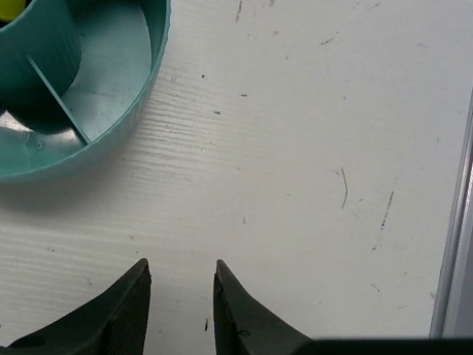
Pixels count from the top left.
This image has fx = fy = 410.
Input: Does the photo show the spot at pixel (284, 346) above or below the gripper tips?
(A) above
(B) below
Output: (B) below
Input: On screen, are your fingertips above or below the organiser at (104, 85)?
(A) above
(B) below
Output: (B) below
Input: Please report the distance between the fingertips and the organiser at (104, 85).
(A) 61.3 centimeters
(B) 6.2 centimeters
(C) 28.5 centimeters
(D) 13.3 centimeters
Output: (D) 13.3 centimeters
